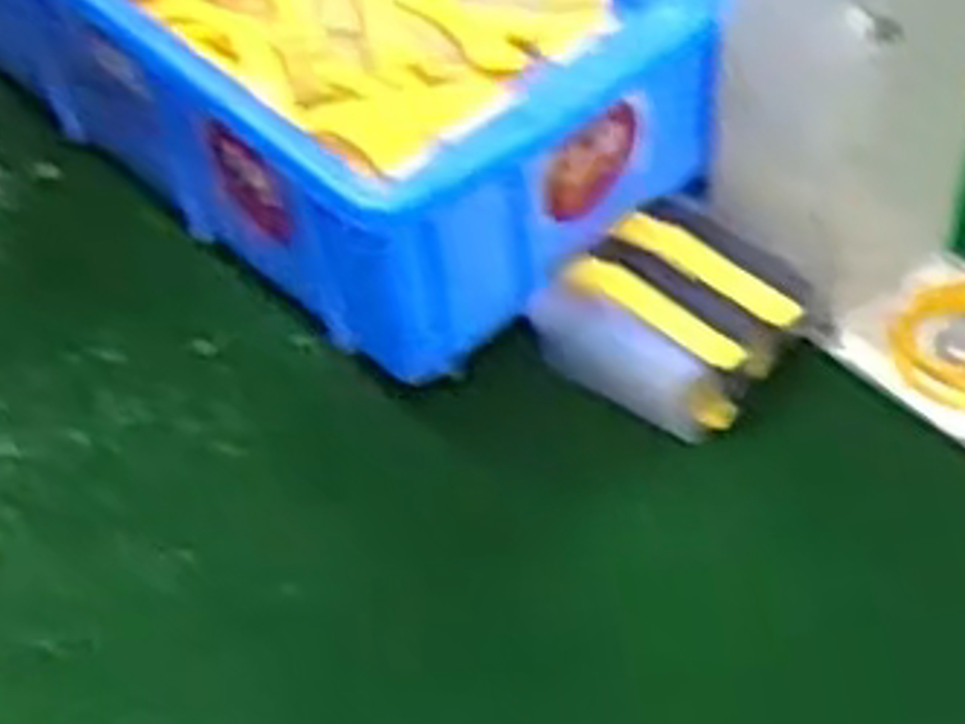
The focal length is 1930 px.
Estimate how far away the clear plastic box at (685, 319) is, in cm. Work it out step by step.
Edges: (561, 269), (741, 411)
Physical size ~ 4.9 cm
Size in pixels = sqrt((741 - 561)**2 + (411 - 269)**2) = 229 px
Distance from the camera = focal length * physical size / size in pixels = 1930 * 4.9 / 229 = 41.3 cm
